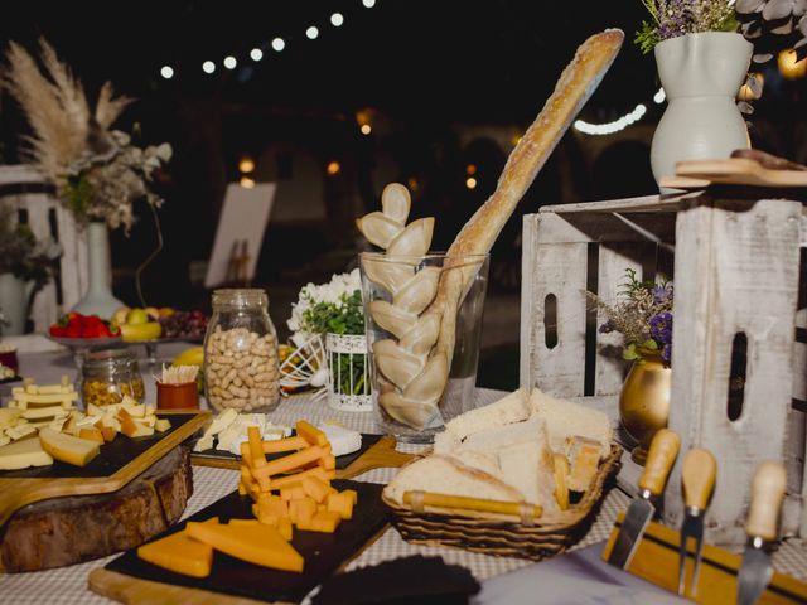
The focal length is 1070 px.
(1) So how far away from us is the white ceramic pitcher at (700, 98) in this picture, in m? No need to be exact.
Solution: approximately 1.38 meters
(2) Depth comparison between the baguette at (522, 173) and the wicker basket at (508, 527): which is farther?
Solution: the baguette
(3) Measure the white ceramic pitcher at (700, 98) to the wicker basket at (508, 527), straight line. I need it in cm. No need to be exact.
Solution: approximately 61 centimeters
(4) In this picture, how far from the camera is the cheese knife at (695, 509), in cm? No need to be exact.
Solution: approximately 111 centimeters
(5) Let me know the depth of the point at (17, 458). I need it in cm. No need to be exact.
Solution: approximately 132 centimeters
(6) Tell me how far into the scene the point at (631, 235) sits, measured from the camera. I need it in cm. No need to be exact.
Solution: approximately 174 centimeters
